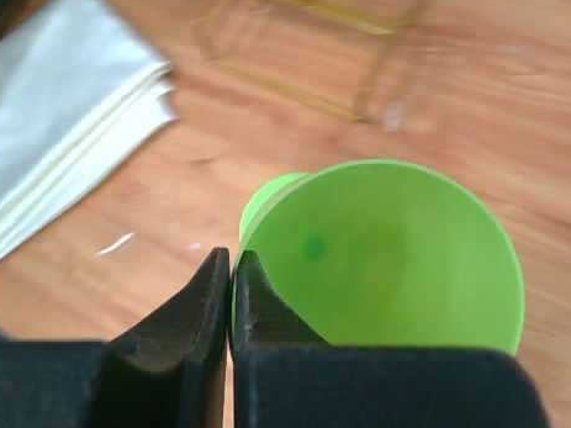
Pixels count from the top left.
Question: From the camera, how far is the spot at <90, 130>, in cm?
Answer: 40.5

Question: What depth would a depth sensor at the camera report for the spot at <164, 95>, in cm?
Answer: 41.6

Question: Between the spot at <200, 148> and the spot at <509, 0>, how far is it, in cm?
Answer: 27.2

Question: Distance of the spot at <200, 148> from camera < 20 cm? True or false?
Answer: False

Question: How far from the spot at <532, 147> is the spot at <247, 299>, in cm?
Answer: 31.4

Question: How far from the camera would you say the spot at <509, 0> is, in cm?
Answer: 37.8

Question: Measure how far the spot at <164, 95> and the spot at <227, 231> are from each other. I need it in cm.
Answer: 13.8

